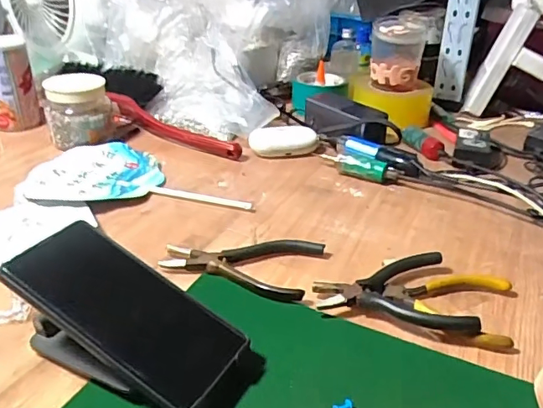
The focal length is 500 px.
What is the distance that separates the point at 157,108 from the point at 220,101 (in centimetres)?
10.3

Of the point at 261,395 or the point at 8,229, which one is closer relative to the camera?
the point at 261,395

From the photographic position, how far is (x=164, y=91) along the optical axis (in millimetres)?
786

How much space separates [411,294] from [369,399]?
115mm

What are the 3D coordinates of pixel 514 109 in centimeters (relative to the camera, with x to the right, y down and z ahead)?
(40.4, -15.7, 80.7)

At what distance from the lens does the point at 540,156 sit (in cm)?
66.4

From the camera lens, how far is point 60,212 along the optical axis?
1.733ft

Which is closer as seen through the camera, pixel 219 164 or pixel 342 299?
pixel 342 299

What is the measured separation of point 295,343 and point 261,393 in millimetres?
51

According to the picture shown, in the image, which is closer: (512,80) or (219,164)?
(219,164)

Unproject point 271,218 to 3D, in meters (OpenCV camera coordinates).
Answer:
(0.001, 0.016, 0.537)

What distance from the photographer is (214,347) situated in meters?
0.353

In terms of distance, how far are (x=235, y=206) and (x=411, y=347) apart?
252 millimetres

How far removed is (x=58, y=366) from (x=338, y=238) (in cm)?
27.2

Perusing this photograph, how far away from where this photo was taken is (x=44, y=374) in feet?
1.188

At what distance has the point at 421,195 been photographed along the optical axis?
0.587 m

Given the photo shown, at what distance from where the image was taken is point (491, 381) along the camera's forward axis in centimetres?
34.9

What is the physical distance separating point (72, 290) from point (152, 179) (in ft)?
0.869

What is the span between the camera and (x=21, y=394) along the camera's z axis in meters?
0.350

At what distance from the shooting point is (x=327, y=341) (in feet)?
1.260

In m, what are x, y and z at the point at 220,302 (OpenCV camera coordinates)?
(-0.043, 0.085, 0.435)

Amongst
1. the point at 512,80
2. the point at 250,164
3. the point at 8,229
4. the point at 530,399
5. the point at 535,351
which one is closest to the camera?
the point at 530,399

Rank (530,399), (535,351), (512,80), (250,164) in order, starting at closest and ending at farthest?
(530,399), (535,351), (250,164), (512,80)
